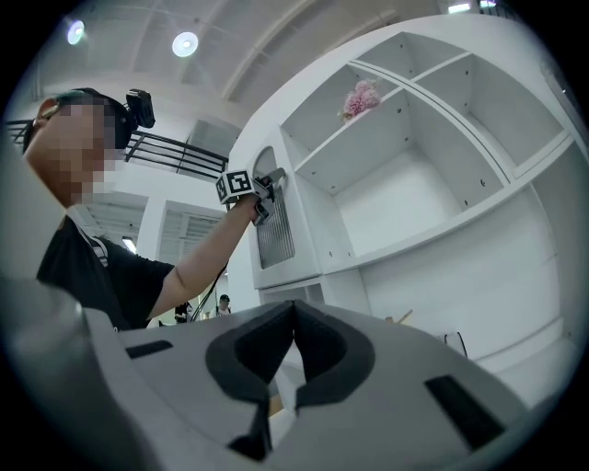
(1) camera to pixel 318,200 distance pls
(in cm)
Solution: 43.8 cm
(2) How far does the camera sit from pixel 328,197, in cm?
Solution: 50.3 cm
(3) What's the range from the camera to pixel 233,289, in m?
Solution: 1.264 m
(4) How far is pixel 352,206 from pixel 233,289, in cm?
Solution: 131.2 cm
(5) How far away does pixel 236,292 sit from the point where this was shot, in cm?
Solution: 120.9 cm
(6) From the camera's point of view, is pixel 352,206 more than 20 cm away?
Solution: yes
